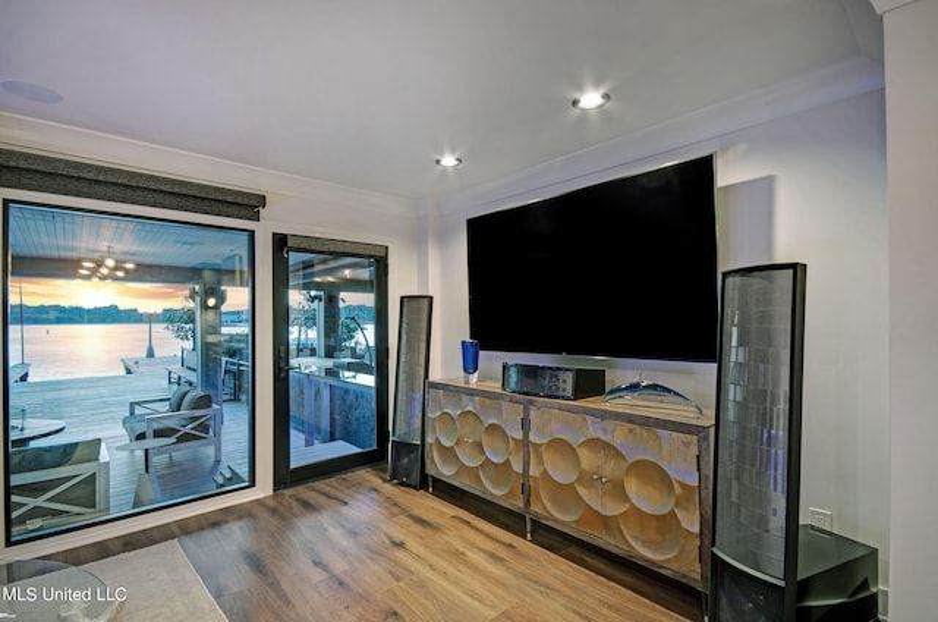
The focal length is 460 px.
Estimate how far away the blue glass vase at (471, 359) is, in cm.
337.3
